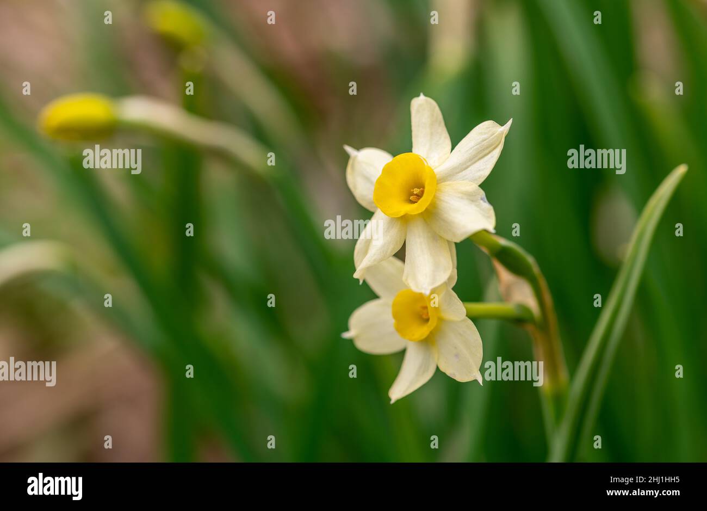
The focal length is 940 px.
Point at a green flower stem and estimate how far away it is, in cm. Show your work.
Location: (541, 324)
Opposite edges: (496, 235), (558, 422)
Span in pixels = sqrt((558 - 496)^2 + (422 - 235)^2) = 197 px
True span: about 4.8 cm
Depth = focal length * true span / span in pixels = 940 * 4.8 / 197 = 22.9 cm
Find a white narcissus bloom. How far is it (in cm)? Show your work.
Location: (425, 195)
Opposite edges: (361, 278), (485, 121)
Span in pixels = sqrt((485 - 361)^2 + (278 - 121)^2) = 200 px
True span: about 4.4 cm
Depth = focal length * true span / span in pixels = 940 * 4.4 / 200 = 20.7 cm
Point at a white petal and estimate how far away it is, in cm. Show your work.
Location: (474, 154)
Opposite edges: (438, 183), (512, 119)
Span in pixels = sqrt((512 - 438)^2 + (183 - 119)^2) = 98 px
True span: about 2.1 cm
Depth = focal length * true span / span in pixels = 940 * 2.1 / 98 = 20.1 cm
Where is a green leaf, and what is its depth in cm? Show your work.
Location: (611, 328)
Opposite edges: (560, 460), (681, 165)
Span in pixels = sqrt((681 - 560)^2 + (460 - 165)^2) = 319 px
True span: about 7.9 cm
Depth = focal length * true span / span in pixels = 940 * 7.9 / 319 = 23.3 cm
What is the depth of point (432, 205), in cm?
20.5
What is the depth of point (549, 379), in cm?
23.9
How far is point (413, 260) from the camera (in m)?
0.200
